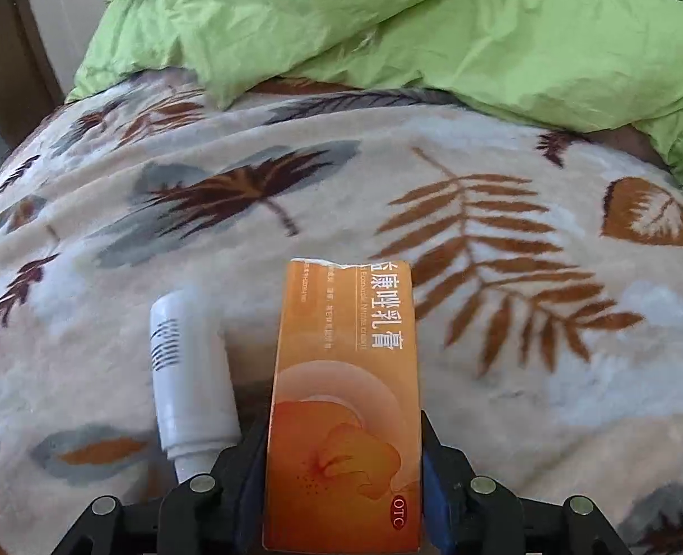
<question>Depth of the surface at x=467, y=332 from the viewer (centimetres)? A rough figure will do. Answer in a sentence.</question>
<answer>The range from the camera to the surface at x=467, y=332 is 14 centimetres.</answer>
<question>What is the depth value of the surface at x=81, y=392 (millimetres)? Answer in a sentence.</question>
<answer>The surface at x=81, y=392 is at a depth of 124 millimetres.</answer>
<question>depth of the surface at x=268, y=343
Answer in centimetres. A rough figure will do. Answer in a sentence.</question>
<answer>From where the picture was taken, the surface at x=268, y=343 is about 14 centimetres away.</answer>
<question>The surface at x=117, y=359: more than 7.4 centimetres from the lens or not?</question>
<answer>Yes</answer>
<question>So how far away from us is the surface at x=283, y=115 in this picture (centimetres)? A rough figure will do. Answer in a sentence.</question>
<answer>Measured from the camera, the surface at x=283, y=115 is 27 centimetres away.</answer>
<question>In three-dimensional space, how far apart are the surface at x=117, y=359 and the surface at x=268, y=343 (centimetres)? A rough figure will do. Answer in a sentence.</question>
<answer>The actual distance between the surface at x=117, y=359 and the surface at x=268, y=343 is close to 8 centimetres.</answer>
